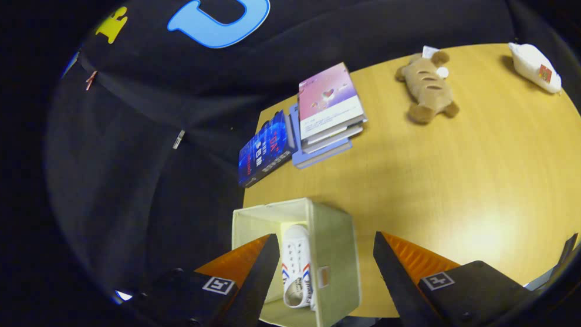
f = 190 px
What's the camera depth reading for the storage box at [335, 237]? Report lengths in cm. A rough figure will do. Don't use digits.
Thirty centimetres.

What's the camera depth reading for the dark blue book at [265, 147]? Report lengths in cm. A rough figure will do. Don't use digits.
Sixty-one centimetres.

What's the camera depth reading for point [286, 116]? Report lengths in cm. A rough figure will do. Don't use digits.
Sixty-one centimetres.

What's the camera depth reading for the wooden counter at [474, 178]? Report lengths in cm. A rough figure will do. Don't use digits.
Twenty-four centimetres.

